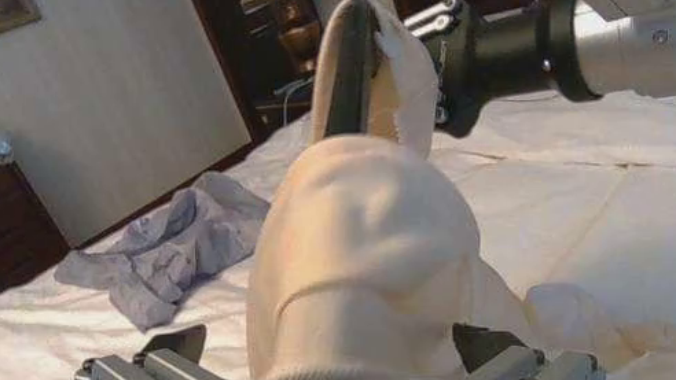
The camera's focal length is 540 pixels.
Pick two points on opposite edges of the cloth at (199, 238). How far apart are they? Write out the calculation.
Real size ~ 42.9 cm
Edge pixels: (110, 292), (264, 201)
Size in pixels = sqrt((264 - 110)**2 + (292 - 201)**2) = 179 px
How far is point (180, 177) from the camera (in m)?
3.824
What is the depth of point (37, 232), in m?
2.813
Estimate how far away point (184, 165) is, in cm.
384.0
